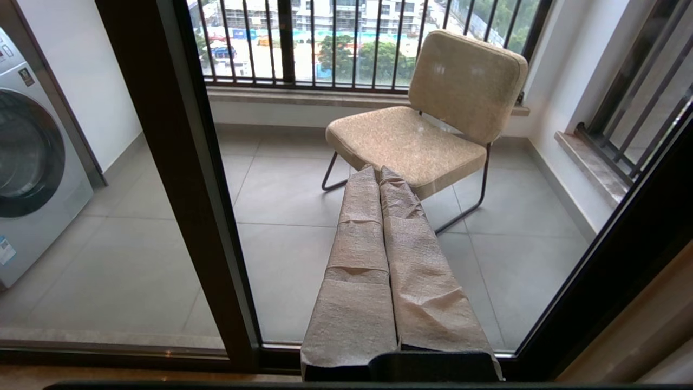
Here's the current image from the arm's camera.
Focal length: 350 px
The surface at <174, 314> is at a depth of 136 centimetres.
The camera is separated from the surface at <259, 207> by 181 centimetres.
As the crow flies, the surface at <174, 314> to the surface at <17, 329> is 55 centimetres.
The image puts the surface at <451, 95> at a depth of 167 centimetres.
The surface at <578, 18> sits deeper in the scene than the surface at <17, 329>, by 50 centimetres.
